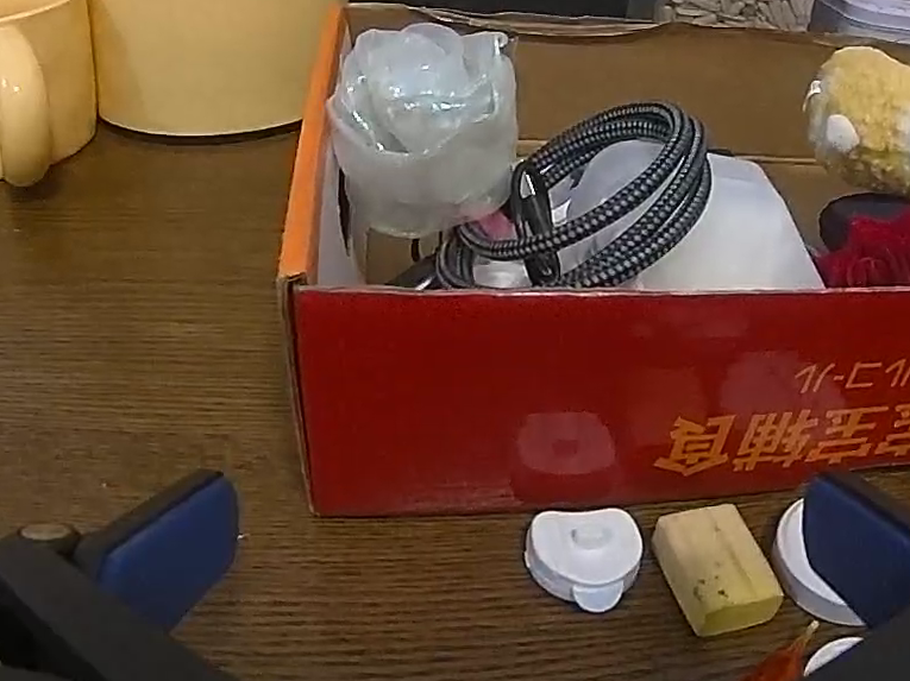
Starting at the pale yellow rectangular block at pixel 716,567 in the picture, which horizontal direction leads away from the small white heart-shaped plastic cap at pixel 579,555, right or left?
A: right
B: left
A
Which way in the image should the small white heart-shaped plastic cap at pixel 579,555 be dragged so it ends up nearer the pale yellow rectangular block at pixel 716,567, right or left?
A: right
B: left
A
